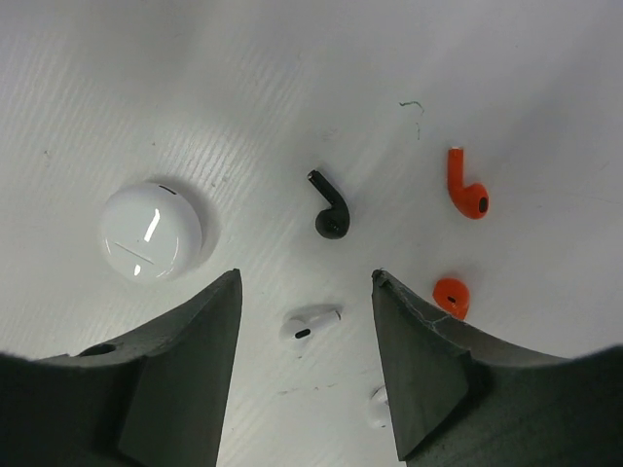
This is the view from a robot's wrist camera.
Q: Point 122,290 — depth? Roughly is fine. Say it as you would aloud.
A: Twenty centimetres
Q: Point 354,453 — depth? Roughly is fine. Say it as you would aloud.
A: Twenty-two centimetres
Q: Point 336,225 — depth? Roughly is fine. Say it as you would aloud.
A: Seventeen centimetres
